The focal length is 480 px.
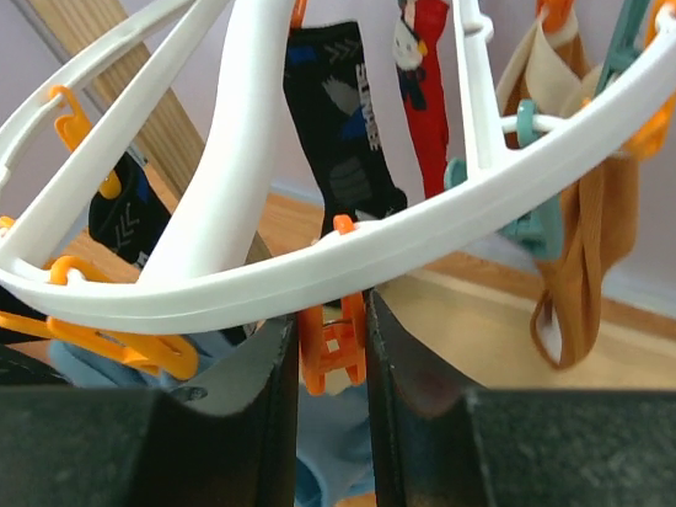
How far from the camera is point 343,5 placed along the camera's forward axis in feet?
1.52

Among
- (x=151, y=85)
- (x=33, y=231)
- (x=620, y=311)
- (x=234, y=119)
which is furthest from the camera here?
(x=620, y=311)

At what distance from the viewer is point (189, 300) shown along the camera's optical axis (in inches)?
4.70

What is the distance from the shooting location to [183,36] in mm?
226

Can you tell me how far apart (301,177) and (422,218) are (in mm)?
694

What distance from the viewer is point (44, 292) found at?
14.1 centimetres

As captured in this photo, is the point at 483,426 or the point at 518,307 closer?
the point at 483,426

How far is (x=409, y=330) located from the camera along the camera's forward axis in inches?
24.08

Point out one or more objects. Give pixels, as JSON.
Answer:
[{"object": "red sock", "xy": [422, 55]}, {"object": "black sock", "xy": [339, 117]}, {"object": "tan sock", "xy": [579, 228]}, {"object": "orange clip", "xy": [334, 352]}]

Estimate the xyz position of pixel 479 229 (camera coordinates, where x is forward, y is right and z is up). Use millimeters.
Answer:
(108, 32, 5)

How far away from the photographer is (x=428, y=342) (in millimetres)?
595

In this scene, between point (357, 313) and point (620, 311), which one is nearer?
point (357, 313)

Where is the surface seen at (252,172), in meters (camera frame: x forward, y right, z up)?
(0.143, -0.026, 0.024)

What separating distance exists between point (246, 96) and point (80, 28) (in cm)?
22.1

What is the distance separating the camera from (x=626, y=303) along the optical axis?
56.2cm

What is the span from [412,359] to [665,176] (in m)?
0.48

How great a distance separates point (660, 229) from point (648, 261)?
0.06 meters

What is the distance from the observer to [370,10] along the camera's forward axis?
45.2cm
